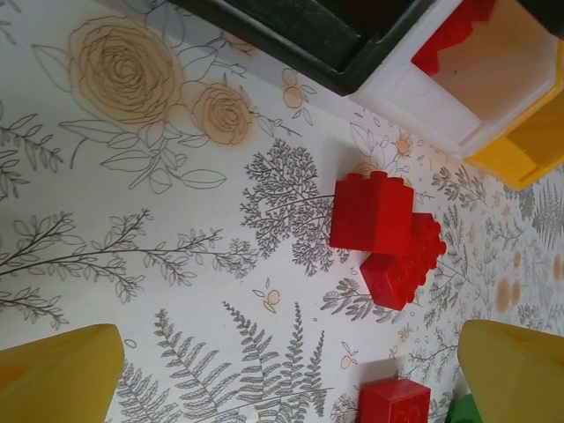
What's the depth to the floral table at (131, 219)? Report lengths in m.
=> The depth of the floral table at (131, 219) is 0.128 metres.
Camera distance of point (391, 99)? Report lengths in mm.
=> Point (391, 99) appears at a camera distance of 172 millimetres.
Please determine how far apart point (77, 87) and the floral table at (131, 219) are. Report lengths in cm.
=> Measured in 3D, the distance from point (77, 87) to the floral table at (131, 219) is 4.9 centimetres.
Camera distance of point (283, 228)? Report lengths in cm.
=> Seen from the camera, point (283, 228) lies at a depth of 17.5 centimetres.
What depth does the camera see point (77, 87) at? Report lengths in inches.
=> Along the camera's viewing axis, point (77, 87) is 4.6 inches out.
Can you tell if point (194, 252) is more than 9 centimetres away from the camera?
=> Yes.
